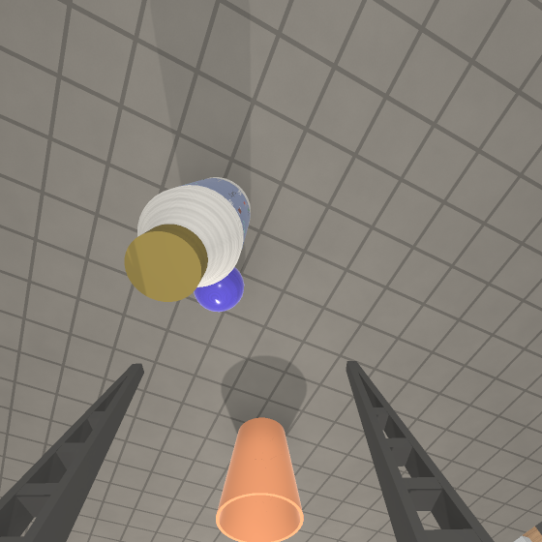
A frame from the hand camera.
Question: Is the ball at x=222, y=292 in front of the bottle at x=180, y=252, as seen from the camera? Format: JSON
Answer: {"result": false}

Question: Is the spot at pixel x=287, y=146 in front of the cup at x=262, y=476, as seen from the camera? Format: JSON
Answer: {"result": true}

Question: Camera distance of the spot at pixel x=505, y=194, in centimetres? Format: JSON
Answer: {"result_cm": 22.8}

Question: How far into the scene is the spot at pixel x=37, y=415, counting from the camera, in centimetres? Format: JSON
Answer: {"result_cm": 31.5}

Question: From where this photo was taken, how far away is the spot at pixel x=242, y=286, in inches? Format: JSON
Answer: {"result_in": 8.9}

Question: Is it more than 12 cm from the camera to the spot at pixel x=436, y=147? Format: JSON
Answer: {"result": true}

